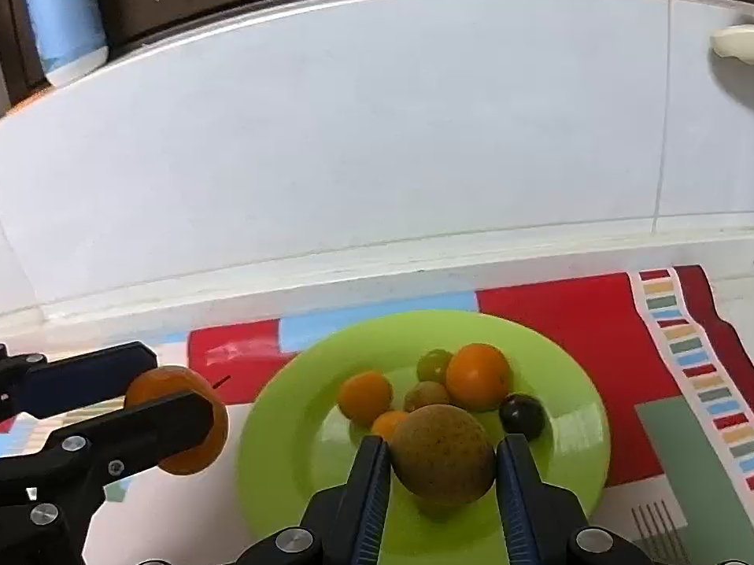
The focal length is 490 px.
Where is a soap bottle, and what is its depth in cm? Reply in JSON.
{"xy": [79, 24], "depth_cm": 23.8}
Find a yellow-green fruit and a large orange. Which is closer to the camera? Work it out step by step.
Yellow-green fruit: at (441, 450), depth ≈ 10.8 cm
Large orange: at (476, 379), depth ≈ 27.9 cm
Comparison: 10.8 < 27.9
Closer to the camera: yellow-green fruit
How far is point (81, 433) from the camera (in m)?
0.10
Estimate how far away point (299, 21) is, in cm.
26.0
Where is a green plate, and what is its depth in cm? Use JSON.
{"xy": [297, 446], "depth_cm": 28.1}
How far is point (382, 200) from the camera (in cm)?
34.6
